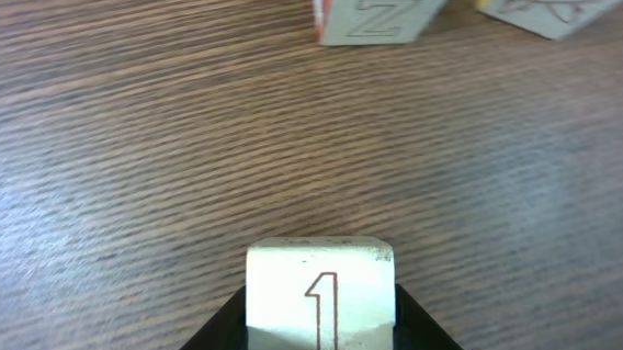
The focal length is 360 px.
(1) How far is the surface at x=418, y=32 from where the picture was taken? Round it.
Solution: 11 cm, roughly.
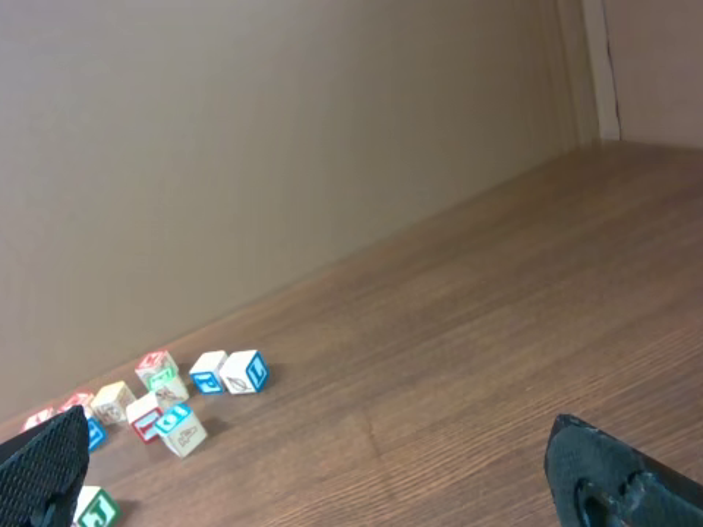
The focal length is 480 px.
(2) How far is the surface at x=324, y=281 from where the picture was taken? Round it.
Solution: 62 cm, roughly.
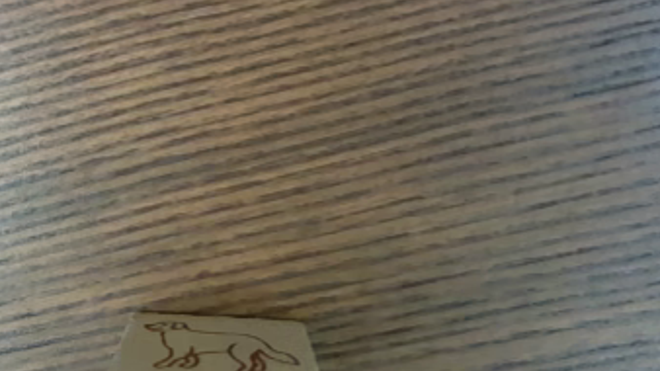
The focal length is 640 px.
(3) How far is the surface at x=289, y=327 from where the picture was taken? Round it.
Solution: 11 cm, roughly.
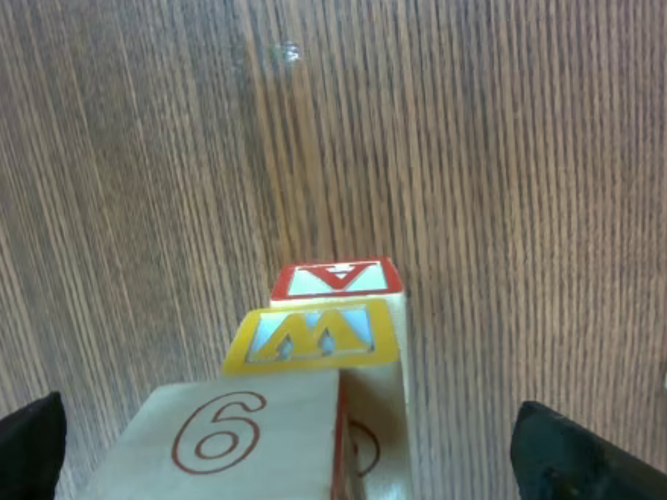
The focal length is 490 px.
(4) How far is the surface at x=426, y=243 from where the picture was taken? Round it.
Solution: 14 cm, roughly.
